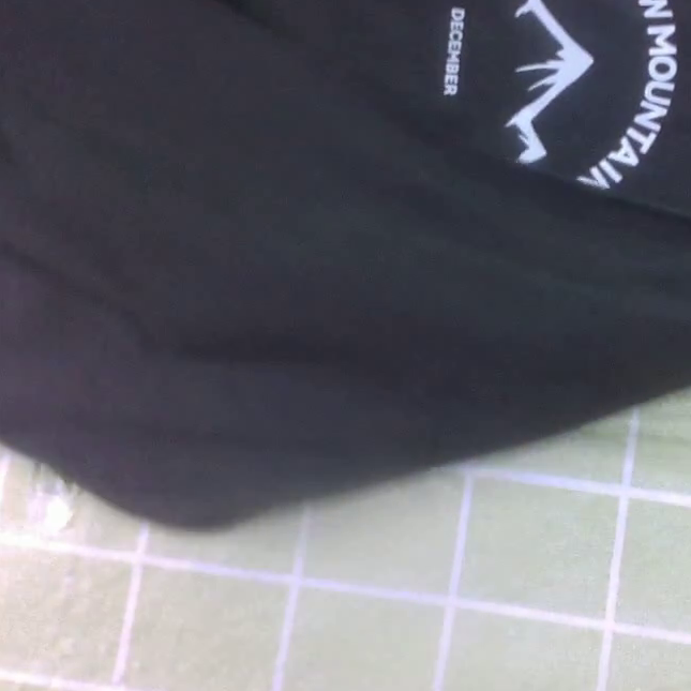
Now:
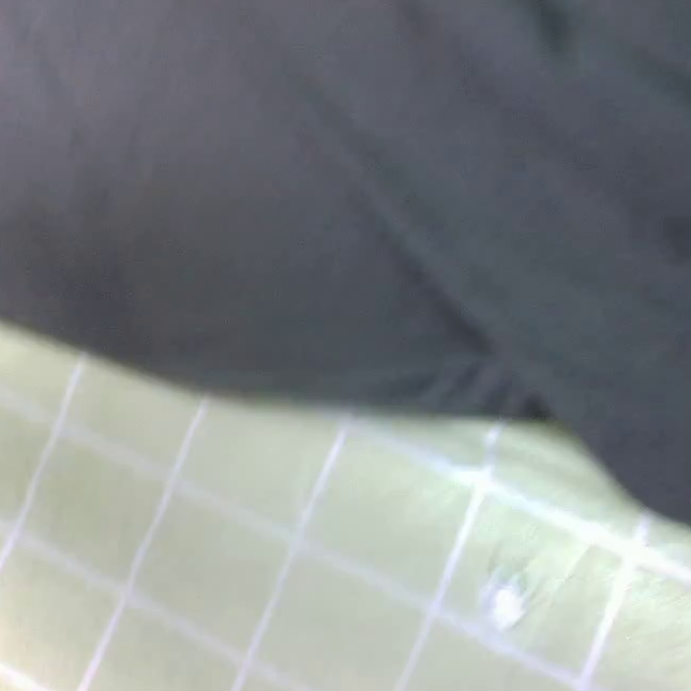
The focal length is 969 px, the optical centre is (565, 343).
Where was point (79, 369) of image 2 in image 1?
out of view
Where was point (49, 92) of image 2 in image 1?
out of view
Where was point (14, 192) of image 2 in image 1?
out of view
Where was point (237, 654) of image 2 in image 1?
out of view
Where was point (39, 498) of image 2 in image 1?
out of view
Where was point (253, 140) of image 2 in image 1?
out of view
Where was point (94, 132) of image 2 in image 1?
out of view
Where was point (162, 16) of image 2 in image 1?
out of view
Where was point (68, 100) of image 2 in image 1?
out of view
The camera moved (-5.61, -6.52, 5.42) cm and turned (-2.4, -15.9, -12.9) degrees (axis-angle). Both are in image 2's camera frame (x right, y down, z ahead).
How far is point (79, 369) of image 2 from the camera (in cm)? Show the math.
In image 1: out of view, so can't triangulate
Depth by eye ≈ 32.6 cm
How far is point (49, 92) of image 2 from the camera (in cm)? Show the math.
In image 1: out of view, so can't triangulate
Depth by eye ≈ 34.6 cm
